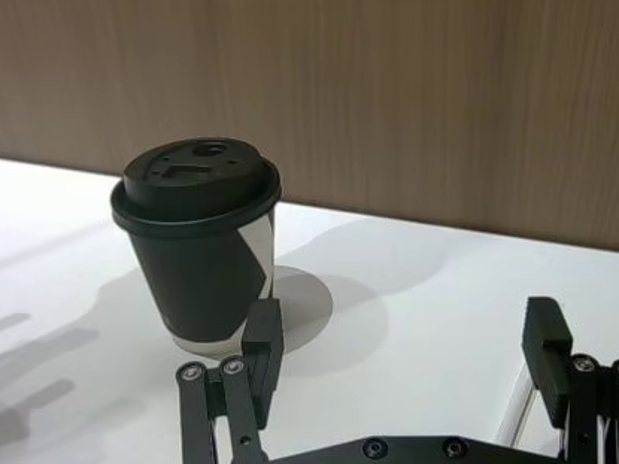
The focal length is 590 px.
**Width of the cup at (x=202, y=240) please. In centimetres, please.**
7.3 cm.

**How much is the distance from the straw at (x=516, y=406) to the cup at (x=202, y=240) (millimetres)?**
178 mm.

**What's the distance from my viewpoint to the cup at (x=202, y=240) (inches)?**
11.3 in.

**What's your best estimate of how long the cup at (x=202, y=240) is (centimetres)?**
11.9 cm.

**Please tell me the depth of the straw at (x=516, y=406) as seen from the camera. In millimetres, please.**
298 mm.

